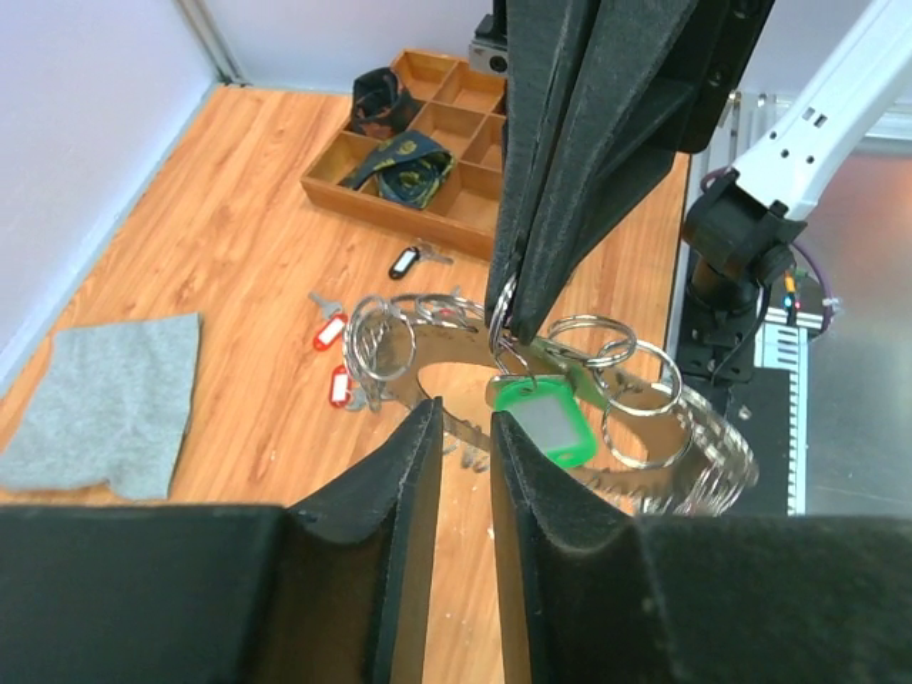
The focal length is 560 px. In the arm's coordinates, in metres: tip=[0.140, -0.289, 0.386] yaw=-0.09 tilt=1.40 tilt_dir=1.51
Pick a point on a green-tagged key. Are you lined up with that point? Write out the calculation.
Green-tagged key: pixel (546, 409)
Spot straight below the gripper: (531, 589)
Error right in the picture ~ 0.023 m
Error up in the picture ~ 0.003 m
Picture right, in the arm's axes = (cos(yaw), sin(yaw)) = (cos(-0.09), sin(-0.09)) = (0.996, -0.090)
Picture up, in the arm's axes = (-sin(yaw), cos(yaw)) = (0.090, 0.996)
Move = error right * picture right + error up * picture up = 0.023 * (0.996, -0.090) + 0.003 * (0.090, 0.996) = (0.023, 0.001) m
Goal = tip + move = (0.140, -0.289) + (0.023, 0.001) = (0.163, -0.288) m
Length of the move = sqrt(0.023**2 + 0.001**2) = 0.023 m
Lined up (within 0.02 m)? 0.023 >= 0.02, so no
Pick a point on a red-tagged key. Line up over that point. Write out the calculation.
Red-tagged key: pixel (339, 388)
Spot straight below the gripper: (531, 589)
Error right in the picture ~ -0.191 m
Error up in the picture ~ 0.191 m
Picture right, in the arm's axes = (cos(yaw), sin(yaw)) = (cos(-0.09), sin(-0.09)) = (0.996, -0.090)
Picture up, in the arm's axes = (-sin(yaw), cos(yaw)) = (0.090, 0.996)
Move = error right * picture right + error up * picture up = -0.191 * (0.996, -0.090) + 0.191 * (0.090, 0.996) = (-0.173, 0.207) m
Goal = tip + move = (0.140, -0.289) + (-0.173, 0.207) = (-0.033, -0.082) m
Length of the move = sqrt((-0.173)**2 + 0.207**2) = 0.270 m
Lined up before moving (within 0.02 m)? 0.270 >= 0.02, so no
